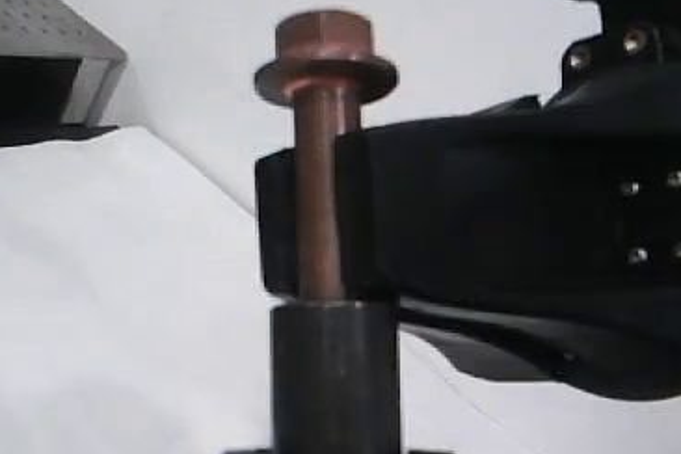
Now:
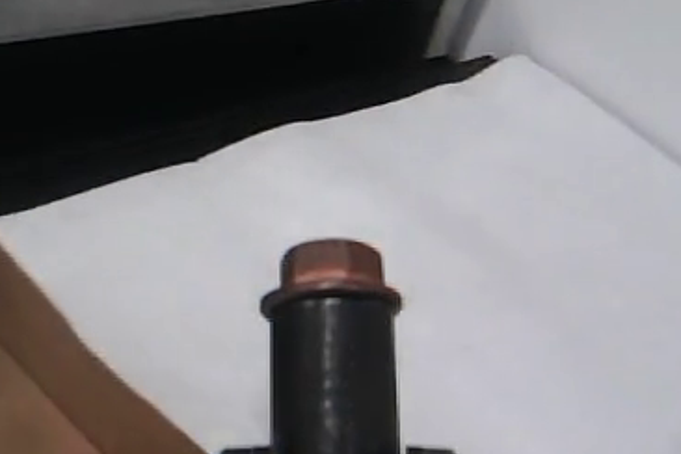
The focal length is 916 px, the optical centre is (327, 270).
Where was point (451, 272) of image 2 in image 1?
[36, 284]
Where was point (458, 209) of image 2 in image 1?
[56, 238]
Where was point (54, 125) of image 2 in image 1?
out of view
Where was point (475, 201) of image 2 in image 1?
[74, 234]
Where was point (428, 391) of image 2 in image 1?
out of view
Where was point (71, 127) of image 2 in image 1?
out of view
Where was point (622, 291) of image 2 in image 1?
[192, 312]
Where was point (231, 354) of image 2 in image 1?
out of view
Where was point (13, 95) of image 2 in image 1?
out of view
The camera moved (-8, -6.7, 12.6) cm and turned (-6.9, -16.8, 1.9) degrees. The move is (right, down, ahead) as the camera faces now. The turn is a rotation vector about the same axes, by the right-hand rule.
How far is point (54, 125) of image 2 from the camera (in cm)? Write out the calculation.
In image 1: out of view, so can't triangulate
Estimated depth ≈ 50.0 cm
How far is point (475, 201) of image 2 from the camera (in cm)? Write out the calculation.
In image 1: (74, 234)
Lens distortion: small
Corrected for the turn = (74, 234) rotated by (6.9, 16.8, -1.9) degrees = (345, 129)
Shift in x = 345 - 475 = -130 px
Pixels from centre = 345 - 327 = 18 px
Depth = (focal length × move right - pixels from centre × move ahead) / shift = (916 × (-8) - 18 × 12.6) / (-130) = (-7328 - 226.8) / (-130) = -7554.8 / (-130) = 58.1 cm
